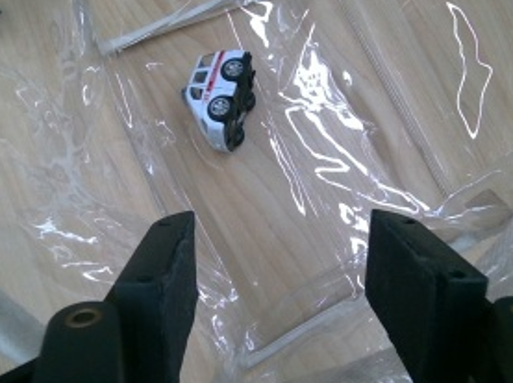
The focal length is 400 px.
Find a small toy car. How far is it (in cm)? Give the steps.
Location: (219, 97)
Endpoints: (218, 52), (218, 148)
Span in pixels = 148 - 52 = 96 px
Actual span ≈ 6.1 cm
Distance = focal length · actual span / span in pixels = 400 · 6.1 / 96 = 25.4 cm
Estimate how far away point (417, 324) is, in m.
0.08
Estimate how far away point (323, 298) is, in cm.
27.1
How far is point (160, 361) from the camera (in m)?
0.07
